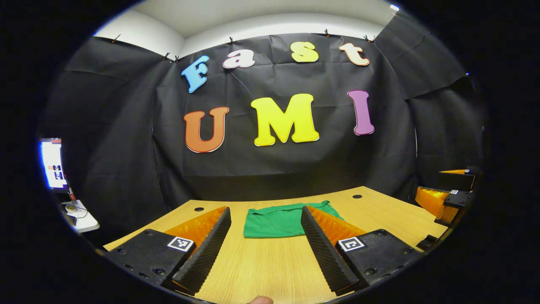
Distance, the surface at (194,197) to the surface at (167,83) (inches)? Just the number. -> 39.2
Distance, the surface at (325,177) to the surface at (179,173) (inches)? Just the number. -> 33.8
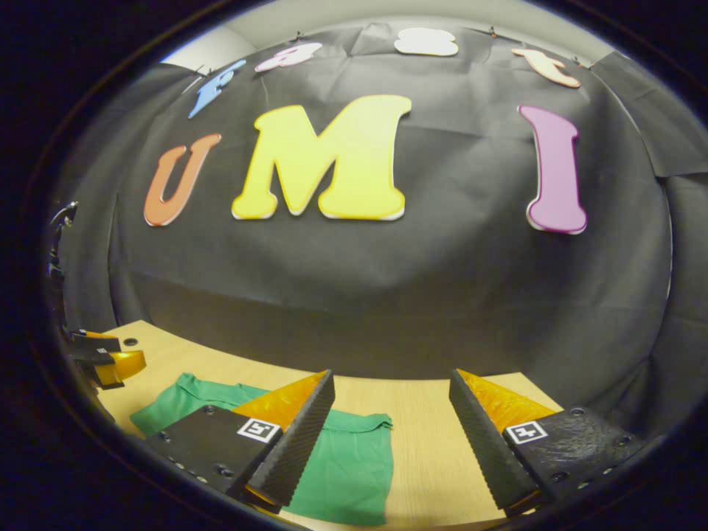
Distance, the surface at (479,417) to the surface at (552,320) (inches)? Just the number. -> 16.6
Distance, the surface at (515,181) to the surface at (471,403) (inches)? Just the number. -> 15.5
